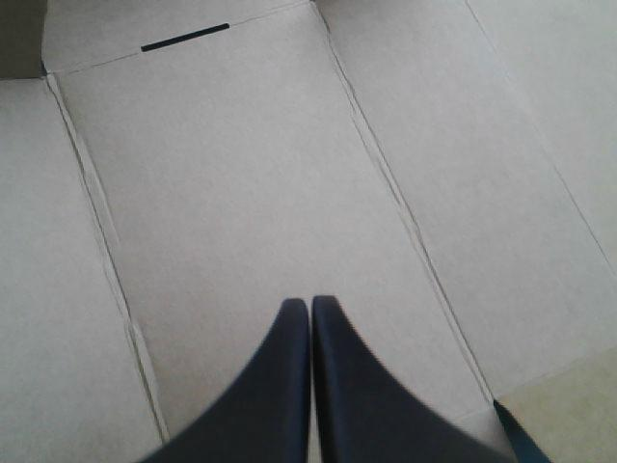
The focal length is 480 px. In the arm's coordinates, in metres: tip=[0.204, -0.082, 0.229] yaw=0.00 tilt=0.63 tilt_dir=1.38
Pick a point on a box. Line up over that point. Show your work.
Box: pixel (241, 193)
Spot straight below the gripper: (271, 331)
Error right in the image ≈ -0.018 m
Error up in the image ≈ 0.084 m
Image right, in the arm's axes = (cos(yaw), sin(yaw)) = (cos(0.00), sin(0.00)) = (1.000, 0.000)
Image up, in the arm's axes = (-sin(yaw), cos(yaw)) = (0.000, 1.000)
Move = error right × image right + error up × image up = -0.018 × (1.000, 0.000) + 0.084 × (0.000, 1.000) = (-0.018, 0.084) m
Goal = tip + move = (0.204, -0.082) + (-0.018, 0.084) = (0.186, 0.002) m
Distance to move = √((-0.018)² + 0.084²) = 0.086 m
Already lined up (within 0.02 m)? 0.086 ≥ 0.02, so no
